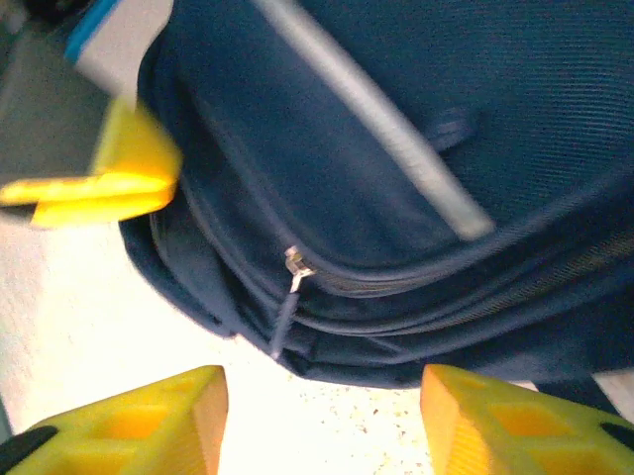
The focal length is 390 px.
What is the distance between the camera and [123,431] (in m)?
0.071

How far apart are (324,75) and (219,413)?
0.134 meters

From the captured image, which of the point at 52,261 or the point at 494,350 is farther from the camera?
the point at 52,261

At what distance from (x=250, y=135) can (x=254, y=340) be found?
9.3cm

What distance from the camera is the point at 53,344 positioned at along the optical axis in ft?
1.113

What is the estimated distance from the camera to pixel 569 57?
0.135 meters

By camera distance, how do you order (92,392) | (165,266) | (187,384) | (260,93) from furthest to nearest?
(92,392) → (165,266) → (260,93) → (187,384)

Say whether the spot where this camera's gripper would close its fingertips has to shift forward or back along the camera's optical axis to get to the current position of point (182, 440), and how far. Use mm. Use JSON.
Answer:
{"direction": "back", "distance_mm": 28}

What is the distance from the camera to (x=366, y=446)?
8.34 inches

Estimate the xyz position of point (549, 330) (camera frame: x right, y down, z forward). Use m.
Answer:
(0.090, 0.035, 0.151)

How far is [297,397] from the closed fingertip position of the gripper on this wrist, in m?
0.156

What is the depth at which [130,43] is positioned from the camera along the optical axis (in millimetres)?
444

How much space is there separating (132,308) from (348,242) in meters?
0.241

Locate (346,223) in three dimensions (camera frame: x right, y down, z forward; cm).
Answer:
(1.1, -0.7, 14.8)

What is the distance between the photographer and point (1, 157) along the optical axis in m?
0.127

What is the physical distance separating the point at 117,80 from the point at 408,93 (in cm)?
40.1

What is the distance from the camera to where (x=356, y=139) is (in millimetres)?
153

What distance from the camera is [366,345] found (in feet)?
0.549

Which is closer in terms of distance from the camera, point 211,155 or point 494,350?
point 494,350

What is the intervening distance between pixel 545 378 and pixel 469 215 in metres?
0.078

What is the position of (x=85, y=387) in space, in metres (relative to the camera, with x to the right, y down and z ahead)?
(-0.187, 0.118, 0.309)

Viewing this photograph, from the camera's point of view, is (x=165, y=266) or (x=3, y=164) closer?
(x=3, y=164)

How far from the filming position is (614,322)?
147mm

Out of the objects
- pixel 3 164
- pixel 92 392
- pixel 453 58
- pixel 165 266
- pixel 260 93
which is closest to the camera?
pixel 3 164

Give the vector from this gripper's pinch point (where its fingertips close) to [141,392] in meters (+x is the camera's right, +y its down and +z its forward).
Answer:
(-0.036, -0.005, -0.017)

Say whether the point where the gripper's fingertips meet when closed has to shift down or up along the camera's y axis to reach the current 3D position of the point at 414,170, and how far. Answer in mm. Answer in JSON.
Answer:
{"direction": "up", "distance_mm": 60}

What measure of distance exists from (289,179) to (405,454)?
156mm
